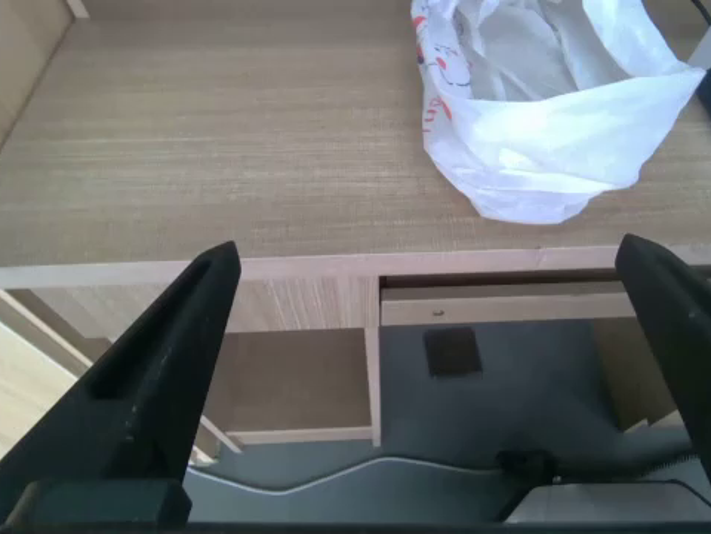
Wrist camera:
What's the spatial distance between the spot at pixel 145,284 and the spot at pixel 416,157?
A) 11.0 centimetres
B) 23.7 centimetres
B)
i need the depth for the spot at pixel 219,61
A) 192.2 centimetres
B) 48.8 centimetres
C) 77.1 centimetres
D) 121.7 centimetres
B)
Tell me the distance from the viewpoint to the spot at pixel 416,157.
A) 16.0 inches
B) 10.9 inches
A)
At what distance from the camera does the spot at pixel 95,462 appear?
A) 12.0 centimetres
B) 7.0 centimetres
B)
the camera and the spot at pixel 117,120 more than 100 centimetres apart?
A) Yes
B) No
B)
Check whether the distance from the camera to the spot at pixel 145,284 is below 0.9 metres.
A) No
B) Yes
B)
